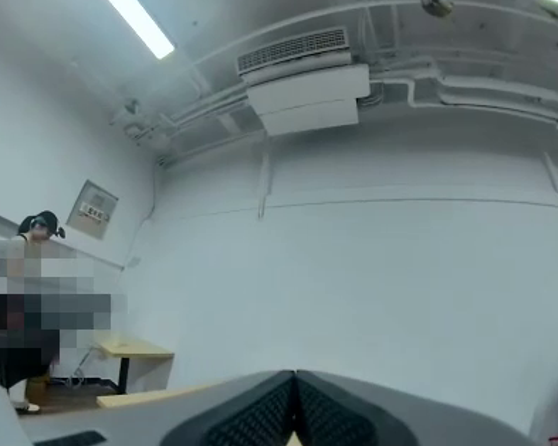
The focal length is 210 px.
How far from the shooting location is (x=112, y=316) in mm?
1811

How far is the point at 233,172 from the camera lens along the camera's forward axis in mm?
2089

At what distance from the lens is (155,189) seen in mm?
2523

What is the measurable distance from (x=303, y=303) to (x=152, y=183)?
231.5 cm

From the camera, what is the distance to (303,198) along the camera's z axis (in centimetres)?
162.6

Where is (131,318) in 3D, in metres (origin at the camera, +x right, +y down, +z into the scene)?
(-1.496, 0.883, 1.784)

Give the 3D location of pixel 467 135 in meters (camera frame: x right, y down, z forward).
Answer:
(1.473, -0.779, 1.363)

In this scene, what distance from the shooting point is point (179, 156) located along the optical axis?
8.216 feet

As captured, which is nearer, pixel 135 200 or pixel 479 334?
pixel 479 334

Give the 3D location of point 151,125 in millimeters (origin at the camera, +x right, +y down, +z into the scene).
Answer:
(-1342, -1070, 2111)

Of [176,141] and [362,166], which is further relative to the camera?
[176,141]

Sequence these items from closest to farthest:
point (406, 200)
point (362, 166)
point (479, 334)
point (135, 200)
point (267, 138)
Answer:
point (479, 334), point (406, 200), point (362, 166), point (267, 138), point (135, 200)

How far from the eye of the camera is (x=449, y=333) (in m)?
0.843

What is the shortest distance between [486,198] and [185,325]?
2.380 meters

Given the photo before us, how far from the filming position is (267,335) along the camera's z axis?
4.007 ft

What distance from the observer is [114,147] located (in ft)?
6.836

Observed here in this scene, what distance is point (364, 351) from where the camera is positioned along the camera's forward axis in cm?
97.3

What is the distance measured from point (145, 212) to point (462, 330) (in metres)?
3.064

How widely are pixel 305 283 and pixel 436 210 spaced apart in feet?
3.185

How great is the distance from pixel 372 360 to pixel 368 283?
17.28 inches

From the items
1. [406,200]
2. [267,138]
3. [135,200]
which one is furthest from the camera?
[135,200]

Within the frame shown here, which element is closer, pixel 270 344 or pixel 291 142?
pixel 270 344

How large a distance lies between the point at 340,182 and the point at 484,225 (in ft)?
3.368
